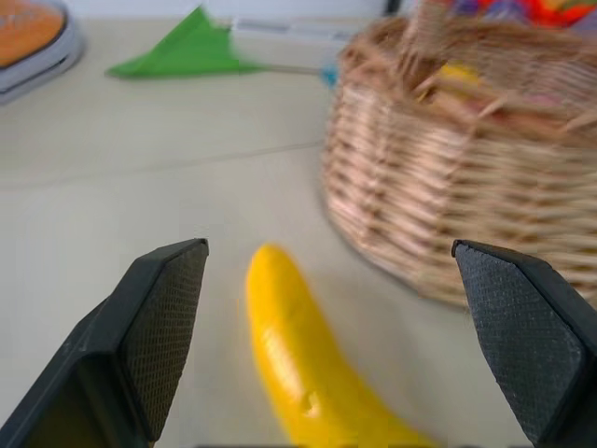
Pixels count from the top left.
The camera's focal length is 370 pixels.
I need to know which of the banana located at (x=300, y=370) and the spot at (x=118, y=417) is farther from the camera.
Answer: The banana located at (x=300, y=370)
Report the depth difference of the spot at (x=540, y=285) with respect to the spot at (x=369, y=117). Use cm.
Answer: -10.5 centimetres
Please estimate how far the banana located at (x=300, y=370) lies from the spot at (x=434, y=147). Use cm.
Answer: 10.4 centimetres
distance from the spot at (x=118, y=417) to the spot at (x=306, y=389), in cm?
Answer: 8.1 centimetres
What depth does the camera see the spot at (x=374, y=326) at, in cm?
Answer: 17.7 centimetres
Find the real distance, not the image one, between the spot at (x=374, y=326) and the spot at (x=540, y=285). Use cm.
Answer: 11.4 centimetres
